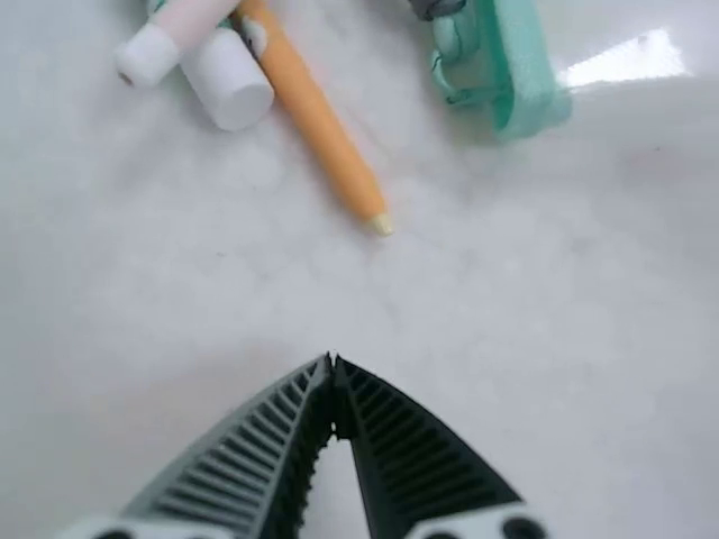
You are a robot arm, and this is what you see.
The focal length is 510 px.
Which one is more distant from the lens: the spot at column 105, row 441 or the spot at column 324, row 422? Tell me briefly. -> Probably the spot at column 105, row 441.
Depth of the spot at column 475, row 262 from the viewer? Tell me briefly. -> Its depth is about 15.0 cm.
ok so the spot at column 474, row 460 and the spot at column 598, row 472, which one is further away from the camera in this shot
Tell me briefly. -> The spot at column 598, row 472 is the farther one.
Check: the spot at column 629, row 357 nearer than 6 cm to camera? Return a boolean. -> False
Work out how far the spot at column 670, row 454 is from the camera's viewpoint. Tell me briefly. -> Depth: 13.7 cm.
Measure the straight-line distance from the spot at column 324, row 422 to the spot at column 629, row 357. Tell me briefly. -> My estimate is 8.9 cm.
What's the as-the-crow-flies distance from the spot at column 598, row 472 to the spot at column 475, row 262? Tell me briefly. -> About 6.5 cm, straight-line.
